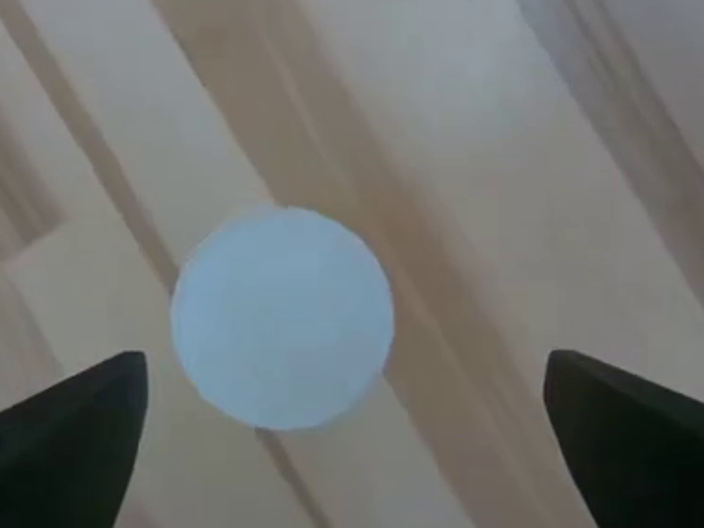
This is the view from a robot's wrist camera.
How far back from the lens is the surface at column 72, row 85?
About 18.4 centimetres
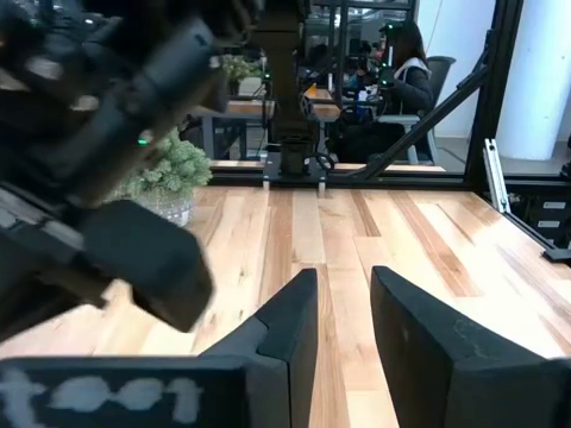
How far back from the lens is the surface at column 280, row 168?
About 77.7 centimetres
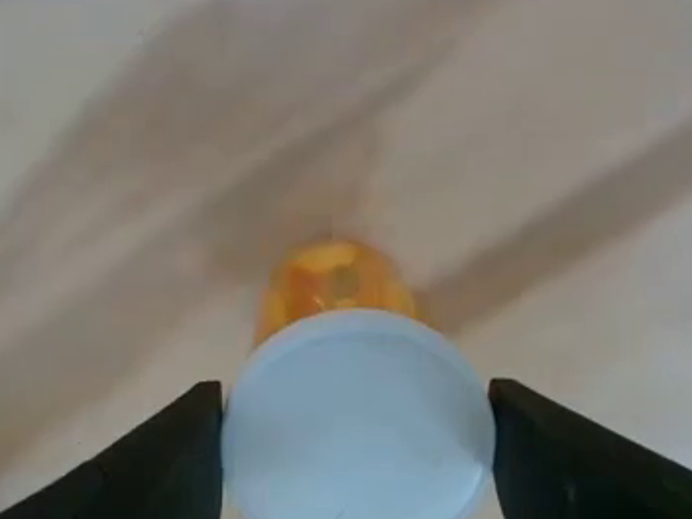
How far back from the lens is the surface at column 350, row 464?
About 10.4 centimetres
